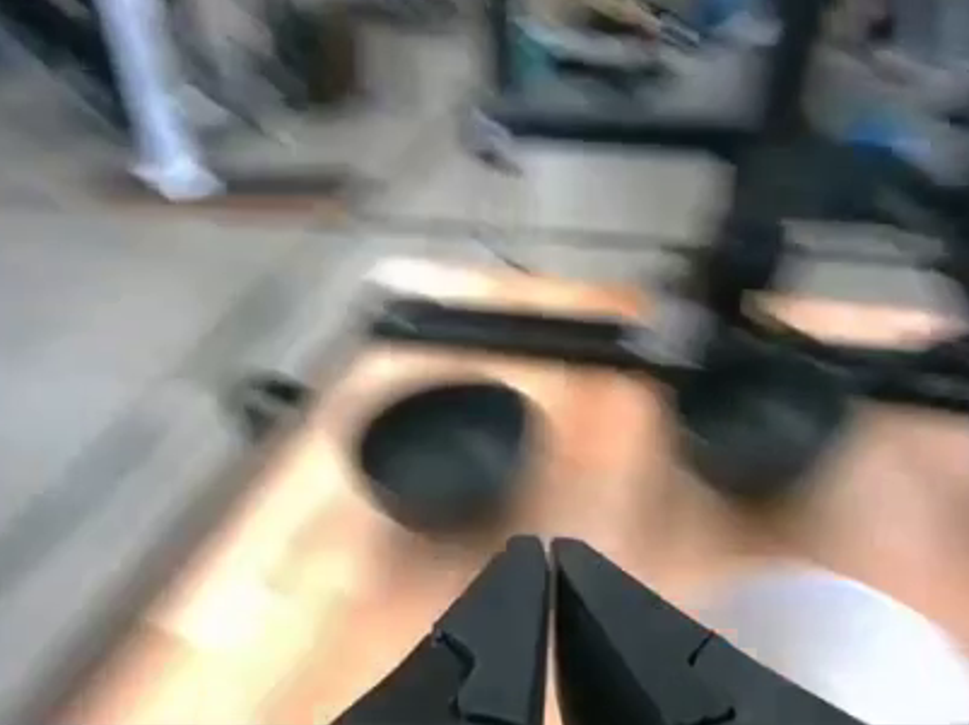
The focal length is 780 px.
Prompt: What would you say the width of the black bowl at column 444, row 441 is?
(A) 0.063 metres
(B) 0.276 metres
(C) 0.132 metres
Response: (C) 0.132 metres

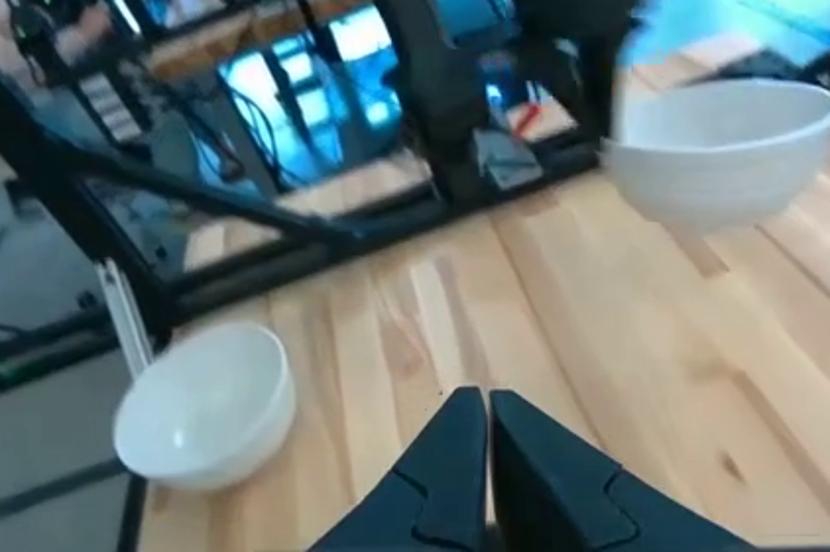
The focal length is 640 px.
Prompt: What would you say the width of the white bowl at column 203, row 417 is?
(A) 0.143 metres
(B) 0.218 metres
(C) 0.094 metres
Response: (A) 0.143 metres

